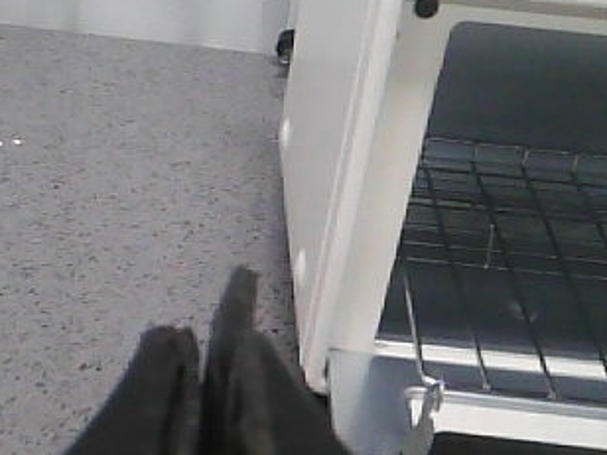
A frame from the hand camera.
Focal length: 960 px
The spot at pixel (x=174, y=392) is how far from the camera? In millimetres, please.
Around 102 mm.
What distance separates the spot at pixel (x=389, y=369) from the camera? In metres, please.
Around 0.384 m.
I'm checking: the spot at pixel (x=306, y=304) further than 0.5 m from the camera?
No.
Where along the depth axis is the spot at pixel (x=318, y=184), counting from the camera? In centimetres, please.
Around 39.4 cm.
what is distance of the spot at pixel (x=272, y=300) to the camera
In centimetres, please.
Around 47.6 cm.
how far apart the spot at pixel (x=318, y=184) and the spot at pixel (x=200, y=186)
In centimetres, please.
Around 17.4 cm.
